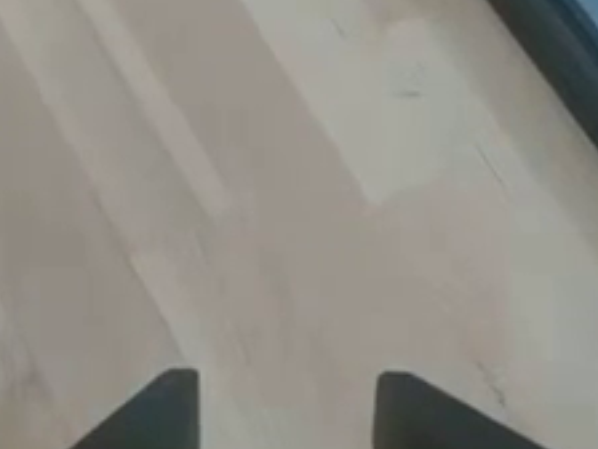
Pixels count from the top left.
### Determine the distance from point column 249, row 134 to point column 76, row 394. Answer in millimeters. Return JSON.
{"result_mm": 116}

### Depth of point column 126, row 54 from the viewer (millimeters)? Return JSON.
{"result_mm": 334}

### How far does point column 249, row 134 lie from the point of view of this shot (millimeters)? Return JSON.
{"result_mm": 330}

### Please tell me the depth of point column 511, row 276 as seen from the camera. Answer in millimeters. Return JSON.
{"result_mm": 327}

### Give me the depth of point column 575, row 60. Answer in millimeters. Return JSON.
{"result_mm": 353}

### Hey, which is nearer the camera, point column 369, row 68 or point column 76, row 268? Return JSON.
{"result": "point column 76, row 268"}

